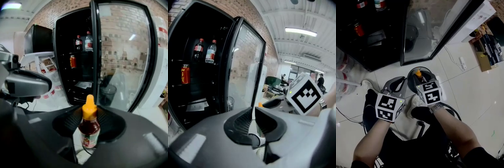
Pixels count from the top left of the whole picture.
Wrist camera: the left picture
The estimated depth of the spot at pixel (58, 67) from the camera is 16.7 inches.
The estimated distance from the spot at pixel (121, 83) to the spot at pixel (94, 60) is 18.1 inches.
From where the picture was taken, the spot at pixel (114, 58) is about 21.7 inches away.
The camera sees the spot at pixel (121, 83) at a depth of 18.8 inches.
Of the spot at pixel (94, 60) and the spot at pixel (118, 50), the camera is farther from the spot at pixel (118, 50).
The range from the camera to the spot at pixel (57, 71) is 17.6 inches.
